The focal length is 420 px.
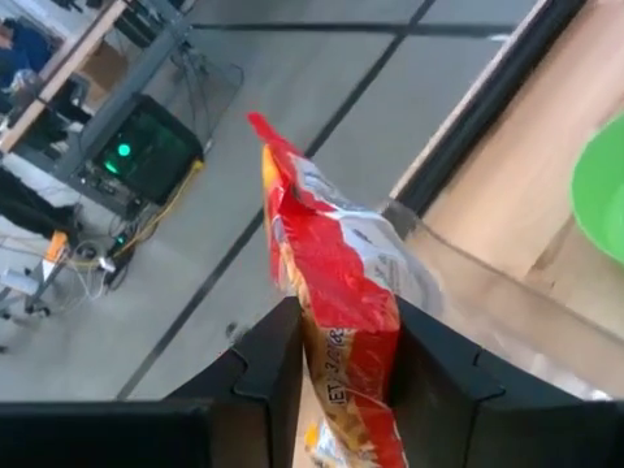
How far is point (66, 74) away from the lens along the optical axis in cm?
239.7

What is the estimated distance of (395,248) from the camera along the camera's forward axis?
107mm

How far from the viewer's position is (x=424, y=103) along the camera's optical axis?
68.92 inches

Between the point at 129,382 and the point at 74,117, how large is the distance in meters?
1.59

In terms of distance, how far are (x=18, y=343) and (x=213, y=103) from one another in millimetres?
2280

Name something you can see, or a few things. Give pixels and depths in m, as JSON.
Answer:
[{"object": "packet", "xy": [330, 312], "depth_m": 0.083}]

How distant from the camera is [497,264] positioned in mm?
287

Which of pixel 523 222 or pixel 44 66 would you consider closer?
pixel 523 222

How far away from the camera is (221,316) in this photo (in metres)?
1.87

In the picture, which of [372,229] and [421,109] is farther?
[421,109]

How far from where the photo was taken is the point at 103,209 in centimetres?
312.4

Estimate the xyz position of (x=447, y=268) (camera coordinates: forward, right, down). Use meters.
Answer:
(0.307, 0.099, 0.025)

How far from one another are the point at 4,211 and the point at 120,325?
1322 mm

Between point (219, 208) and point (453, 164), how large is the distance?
2095mm

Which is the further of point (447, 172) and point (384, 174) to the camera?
point (384, 174)

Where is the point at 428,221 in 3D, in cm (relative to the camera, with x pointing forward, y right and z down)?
(33.8, 9.3, -1.0)

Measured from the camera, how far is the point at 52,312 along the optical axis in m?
2.98

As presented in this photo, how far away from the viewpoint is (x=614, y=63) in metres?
0.31
